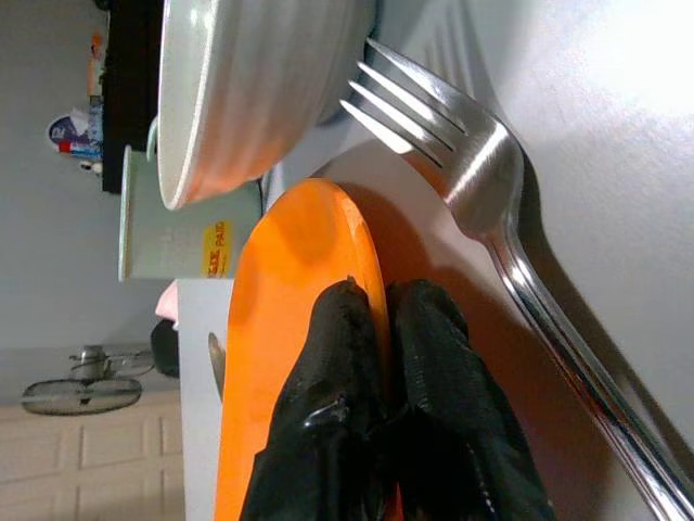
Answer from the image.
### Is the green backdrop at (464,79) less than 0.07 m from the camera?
green backdrop not found

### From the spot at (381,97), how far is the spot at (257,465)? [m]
about 0.116 m

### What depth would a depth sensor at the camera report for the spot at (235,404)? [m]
about 0.252 m

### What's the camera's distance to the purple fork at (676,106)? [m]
not in view

